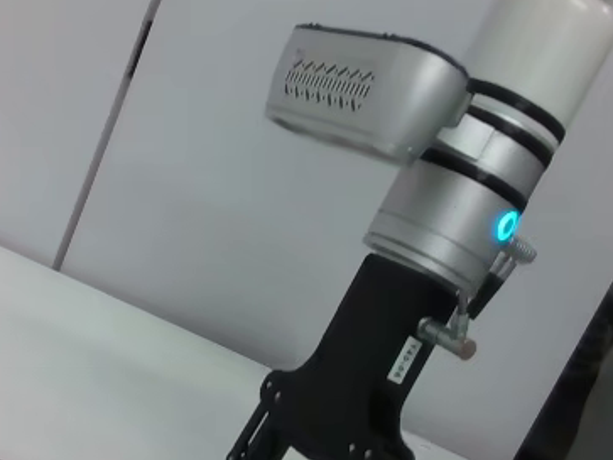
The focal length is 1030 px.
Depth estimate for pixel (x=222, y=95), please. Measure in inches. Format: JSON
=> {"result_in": 29.9}
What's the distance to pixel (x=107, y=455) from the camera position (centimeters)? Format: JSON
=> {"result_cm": 54.7}
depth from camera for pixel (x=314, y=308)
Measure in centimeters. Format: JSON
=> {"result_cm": 78.9}
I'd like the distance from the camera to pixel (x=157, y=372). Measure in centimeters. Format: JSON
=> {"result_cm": 68.3}
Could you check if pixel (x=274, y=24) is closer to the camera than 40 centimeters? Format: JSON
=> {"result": false}
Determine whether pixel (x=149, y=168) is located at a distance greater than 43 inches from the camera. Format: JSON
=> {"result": false}
